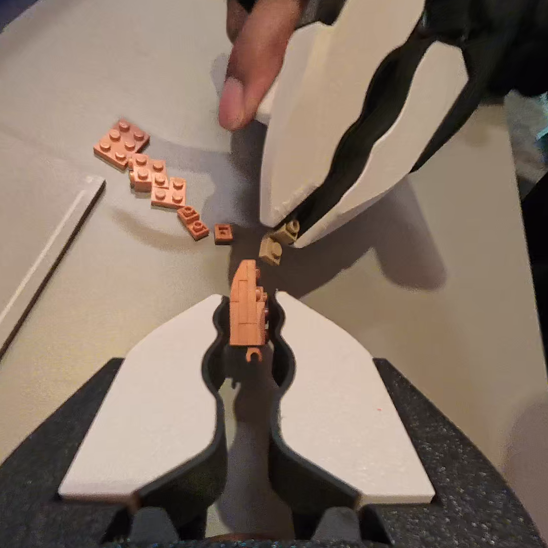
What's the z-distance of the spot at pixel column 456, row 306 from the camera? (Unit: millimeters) 217 millimeters.
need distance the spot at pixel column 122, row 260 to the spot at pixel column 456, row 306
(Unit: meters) Looks like 0.186 meters.
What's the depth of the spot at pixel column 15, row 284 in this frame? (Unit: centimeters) Estimated at 13.3 centimeters.
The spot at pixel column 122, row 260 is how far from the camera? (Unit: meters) Depth: 0.156 meters.
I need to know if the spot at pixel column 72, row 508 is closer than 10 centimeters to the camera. Yep
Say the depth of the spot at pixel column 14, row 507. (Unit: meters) The depth is 0.052 meters.
